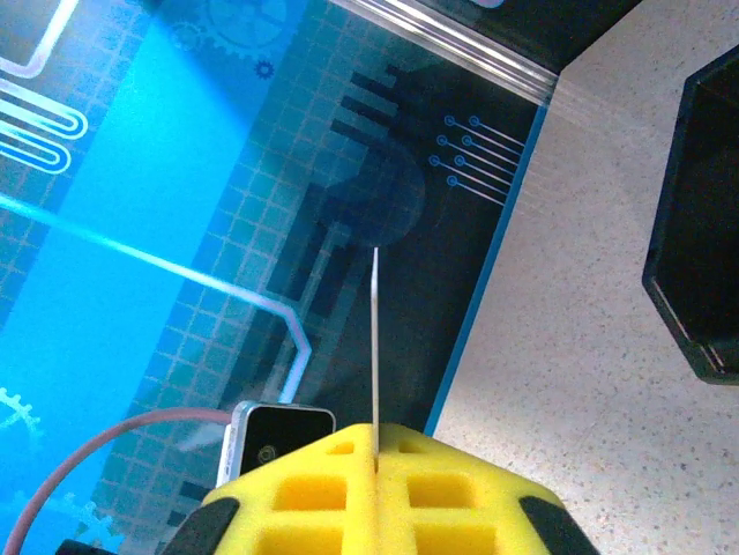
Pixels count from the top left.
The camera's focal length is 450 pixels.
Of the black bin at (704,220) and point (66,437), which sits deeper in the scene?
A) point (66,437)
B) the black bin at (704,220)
A
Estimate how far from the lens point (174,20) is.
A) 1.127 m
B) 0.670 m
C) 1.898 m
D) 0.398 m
B
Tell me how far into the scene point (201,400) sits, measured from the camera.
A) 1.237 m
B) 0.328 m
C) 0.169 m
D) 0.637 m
D
